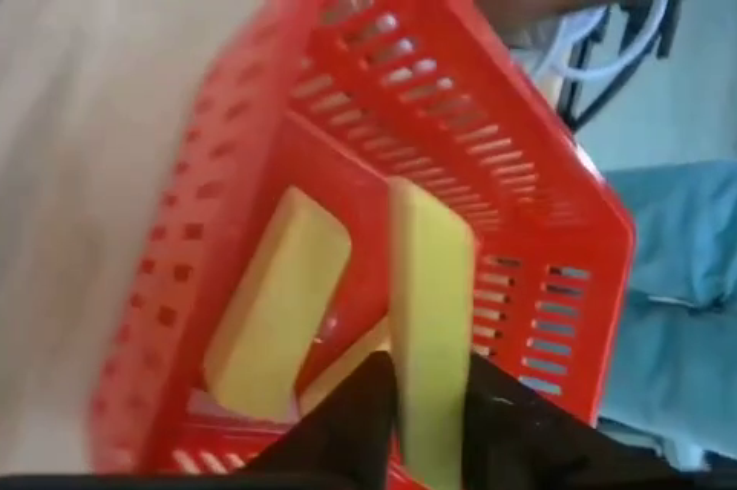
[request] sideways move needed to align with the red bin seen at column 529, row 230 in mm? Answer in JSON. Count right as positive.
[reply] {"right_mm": 48}
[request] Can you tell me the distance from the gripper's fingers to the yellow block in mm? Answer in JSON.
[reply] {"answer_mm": 28}
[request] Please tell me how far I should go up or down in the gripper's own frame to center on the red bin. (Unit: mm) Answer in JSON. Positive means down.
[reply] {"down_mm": -8}
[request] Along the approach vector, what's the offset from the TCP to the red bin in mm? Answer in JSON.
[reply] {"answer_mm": 92}
